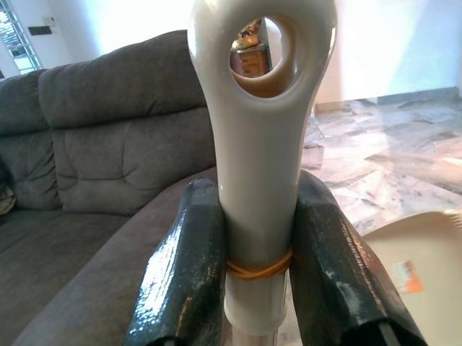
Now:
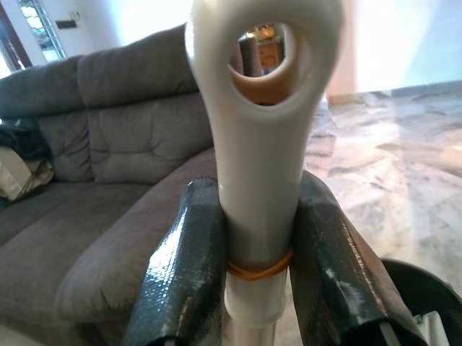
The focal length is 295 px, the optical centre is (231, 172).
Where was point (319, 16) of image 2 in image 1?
moved
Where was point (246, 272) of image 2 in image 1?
moved
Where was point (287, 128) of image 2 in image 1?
on the gripper
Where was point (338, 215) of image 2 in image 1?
on the gripper
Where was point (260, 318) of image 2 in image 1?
on the gripper
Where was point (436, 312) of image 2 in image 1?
out of view
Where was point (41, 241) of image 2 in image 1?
out of view
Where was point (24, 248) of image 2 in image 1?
out of view
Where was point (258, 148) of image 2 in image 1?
moved
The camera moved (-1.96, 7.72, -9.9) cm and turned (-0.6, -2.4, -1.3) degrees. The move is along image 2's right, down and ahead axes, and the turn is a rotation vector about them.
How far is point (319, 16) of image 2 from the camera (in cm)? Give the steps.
Match in image 1: it moved, so can't triangulate
Depth by eye ≈ 7.4 cm
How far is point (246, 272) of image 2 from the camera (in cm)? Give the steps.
Match in image 1: it moved, so can't triangulate
Depth by eye ≈ 8.3 cm
